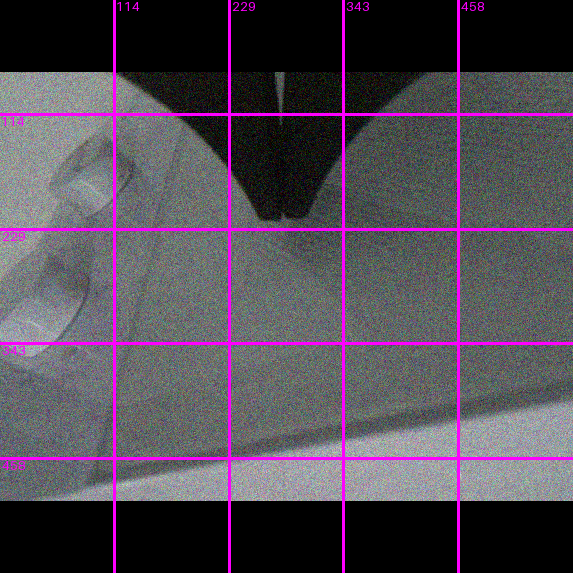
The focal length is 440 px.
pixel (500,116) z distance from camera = 101mm.
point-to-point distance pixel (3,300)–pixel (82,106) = 196mm.
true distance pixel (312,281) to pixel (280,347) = 18mm.
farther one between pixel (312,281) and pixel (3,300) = Pixel (3,300).
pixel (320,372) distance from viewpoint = 95mm.
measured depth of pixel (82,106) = 302mm.
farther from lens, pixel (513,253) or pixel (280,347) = Pixel (280,347).
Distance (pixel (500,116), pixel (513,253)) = 38mm.
